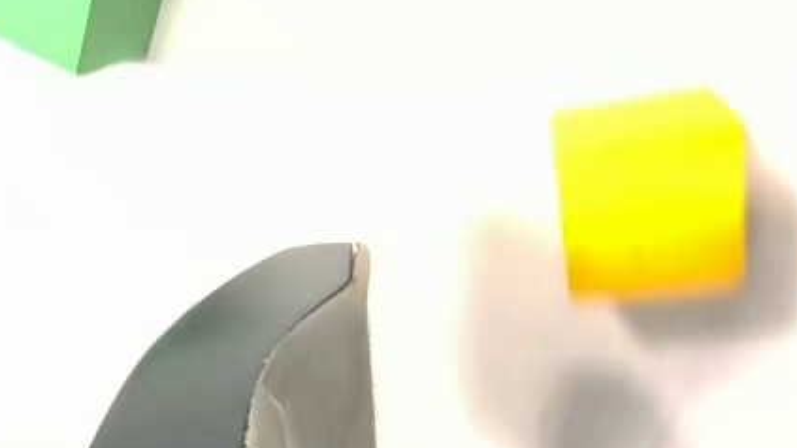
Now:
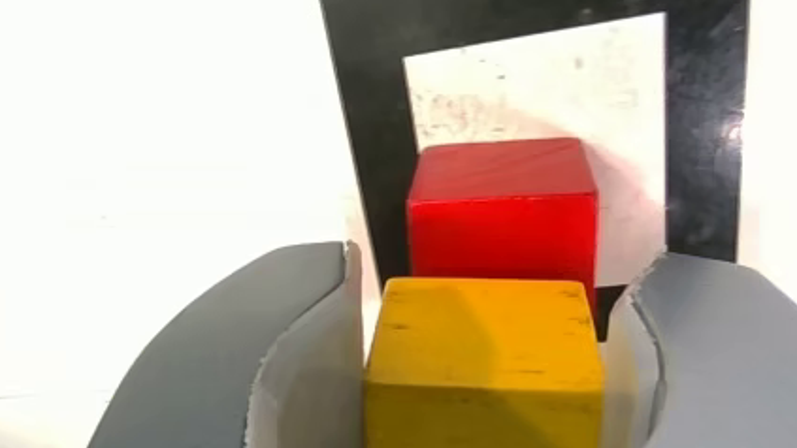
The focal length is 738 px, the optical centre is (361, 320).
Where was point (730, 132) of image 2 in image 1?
out of view
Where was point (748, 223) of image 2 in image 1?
out of view
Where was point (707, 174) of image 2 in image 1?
out of view
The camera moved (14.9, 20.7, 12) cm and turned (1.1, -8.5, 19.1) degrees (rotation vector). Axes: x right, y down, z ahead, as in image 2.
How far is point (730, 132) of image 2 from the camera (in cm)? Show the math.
Same point in image 1: out of view, so can't triangulate
Depth by eye: about 17.9 cm
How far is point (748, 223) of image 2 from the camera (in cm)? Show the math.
Same point in image 1: out of view, so can't triangulate
Depth by eye: about 19.0 cm
